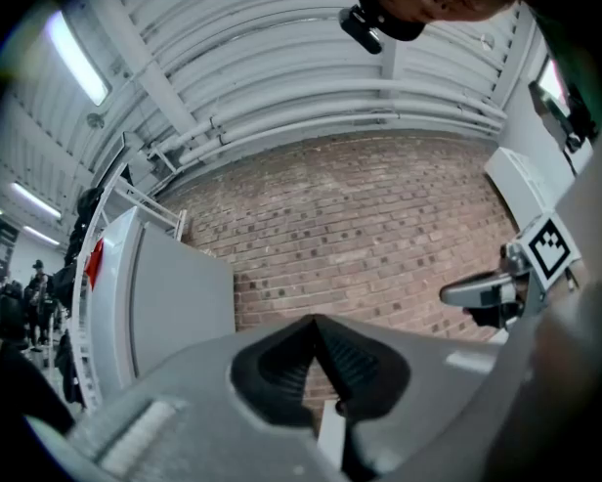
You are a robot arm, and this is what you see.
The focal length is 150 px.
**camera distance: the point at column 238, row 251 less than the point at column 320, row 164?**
yep

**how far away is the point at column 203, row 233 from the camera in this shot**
approx. 98.0 centimetres

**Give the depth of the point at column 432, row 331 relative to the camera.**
approx. 50.0 centimetres

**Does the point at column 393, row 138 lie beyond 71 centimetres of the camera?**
yep

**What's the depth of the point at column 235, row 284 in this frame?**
approx. 78.9 centimetres

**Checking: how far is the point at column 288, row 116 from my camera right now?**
approx. 91.1 centimetres

